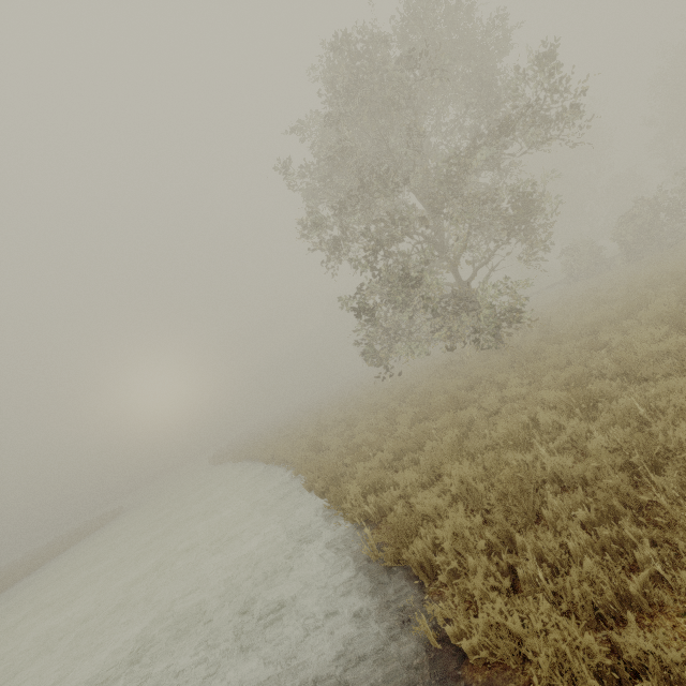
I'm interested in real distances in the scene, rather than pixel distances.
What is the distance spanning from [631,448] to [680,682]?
254cm

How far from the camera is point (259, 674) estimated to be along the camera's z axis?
4.30 m

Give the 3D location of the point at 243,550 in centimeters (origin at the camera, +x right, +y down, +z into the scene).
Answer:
(-259, 541, 895)

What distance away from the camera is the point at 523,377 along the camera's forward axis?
9320 millimetres

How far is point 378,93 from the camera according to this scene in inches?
537

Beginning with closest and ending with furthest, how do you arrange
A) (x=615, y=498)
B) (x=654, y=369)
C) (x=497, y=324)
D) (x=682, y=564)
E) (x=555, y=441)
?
(x=682, y=564)
(x=615, y=498)
(x=555, y=441)
(x=654, y=369)
(x=497, y=324)

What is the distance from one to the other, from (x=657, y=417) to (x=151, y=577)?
44.3 feet

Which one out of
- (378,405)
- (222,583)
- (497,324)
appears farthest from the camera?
(378,405)

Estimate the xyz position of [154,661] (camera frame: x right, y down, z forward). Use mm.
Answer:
(-3224, 5466, 5879)

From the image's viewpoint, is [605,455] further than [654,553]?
Yes

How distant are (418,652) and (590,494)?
104 inches

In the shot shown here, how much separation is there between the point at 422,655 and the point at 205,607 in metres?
5.53

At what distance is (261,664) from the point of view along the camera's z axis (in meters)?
4.48

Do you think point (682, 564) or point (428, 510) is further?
point (428, 510)

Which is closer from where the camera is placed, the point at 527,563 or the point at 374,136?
the point at 527,563

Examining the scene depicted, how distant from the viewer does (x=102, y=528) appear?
93.7 feet

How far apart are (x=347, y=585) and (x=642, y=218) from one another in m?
24.7

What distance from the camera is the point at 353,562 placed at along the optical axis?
5602 millimetres

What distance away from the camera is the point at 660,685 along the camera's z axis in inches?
82.4

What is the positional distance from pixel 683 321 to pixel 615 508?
6.04 m

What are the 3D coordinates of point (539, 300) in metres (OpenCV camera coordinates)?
(15.28, -3.29, 26.64)

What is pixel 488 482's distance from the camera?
16.7 feet
